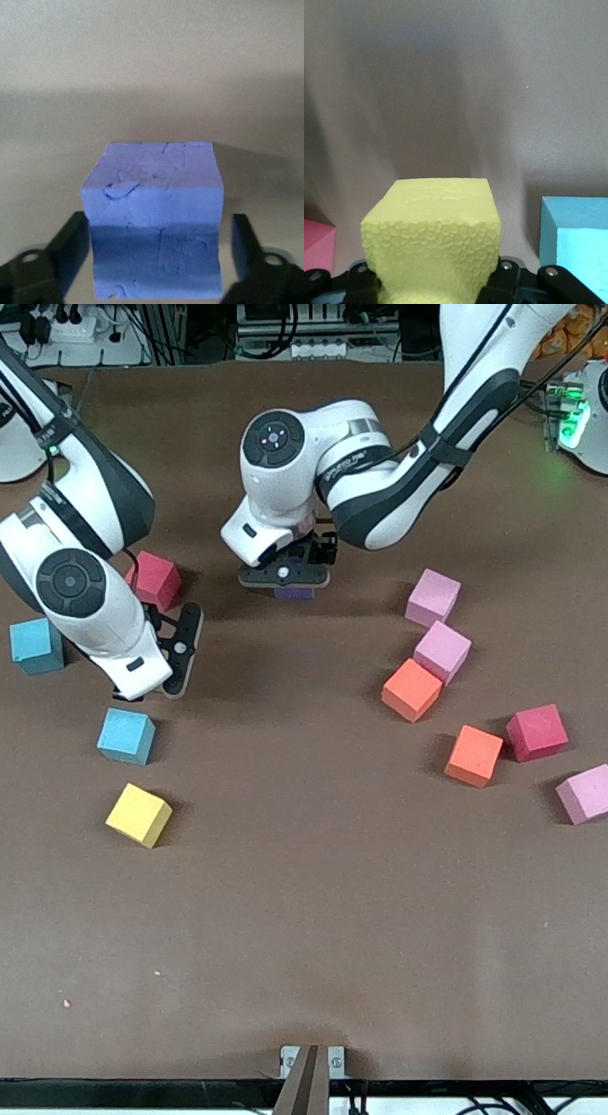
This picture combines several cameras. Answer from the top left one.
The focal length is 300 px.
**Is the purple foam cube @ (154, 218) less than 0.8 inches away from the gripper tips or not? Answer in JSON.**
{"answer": false}

